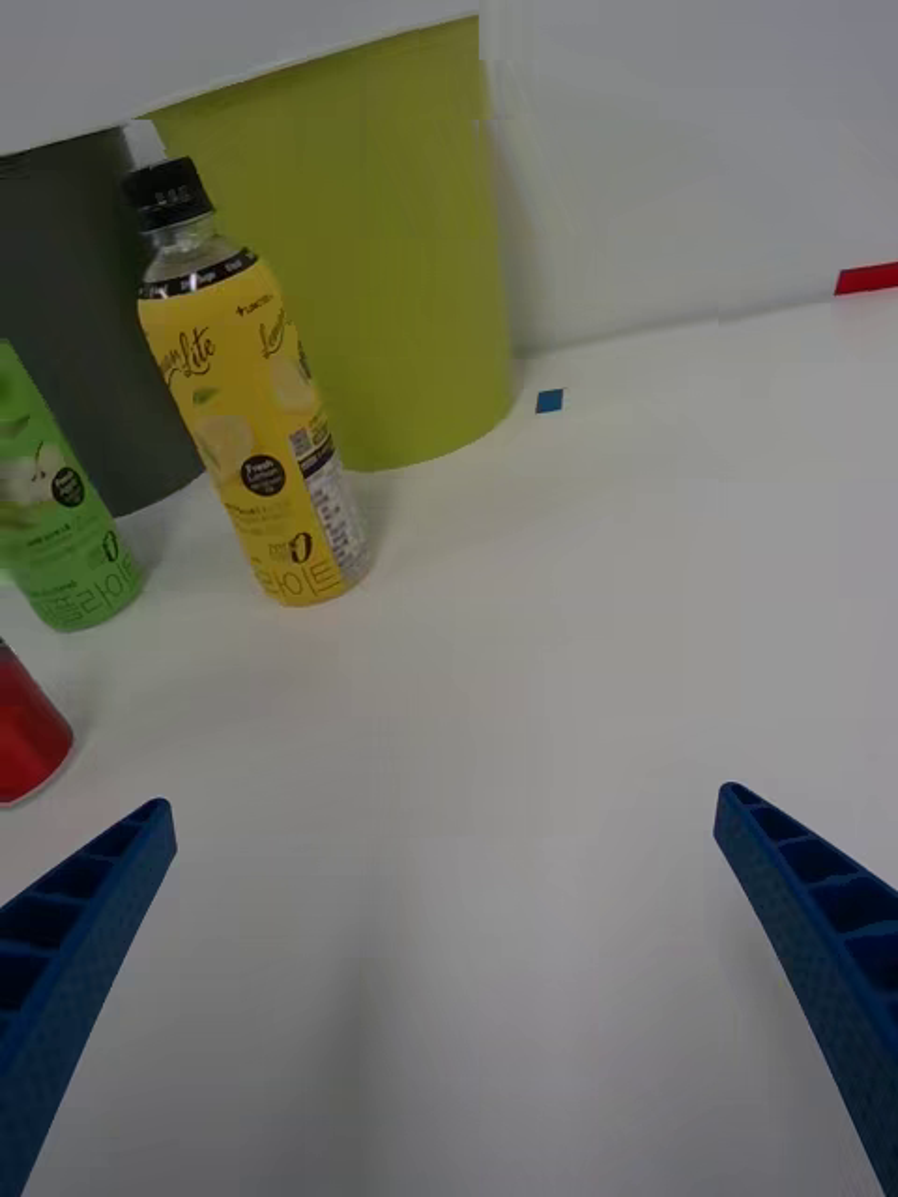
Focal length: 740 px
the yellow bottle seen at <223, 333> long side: 205 mm.
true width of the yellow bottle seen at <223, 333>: 61 mm.
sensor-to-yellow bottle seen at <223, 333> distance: 305 mm.
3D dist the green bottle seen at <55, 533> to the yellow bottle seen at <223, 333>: 165 mm.
